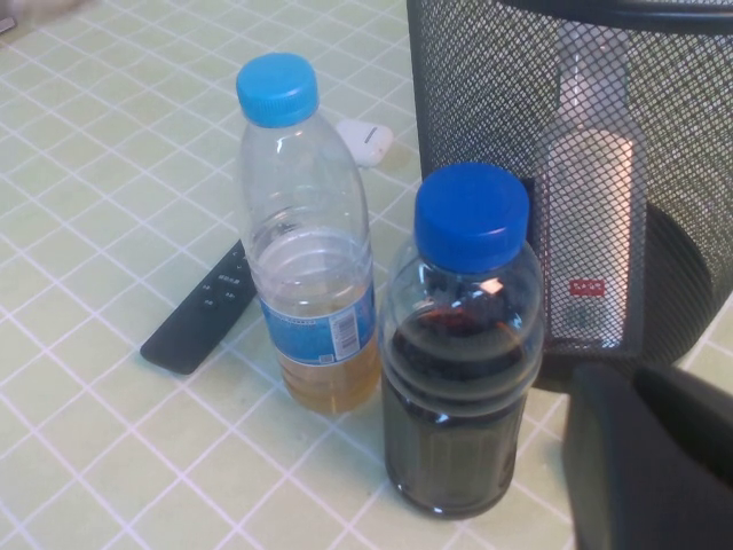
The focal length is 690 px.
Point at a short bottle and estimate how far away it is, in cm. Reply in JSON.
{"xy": [304, 218], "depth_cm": 30.8}
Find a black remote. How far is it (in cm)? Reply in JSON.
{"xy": [184, 340], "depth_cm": 47.3}
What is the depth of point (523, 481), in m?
0.404
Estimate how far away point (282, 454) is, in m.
0.421
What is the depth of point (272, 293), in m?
0.340
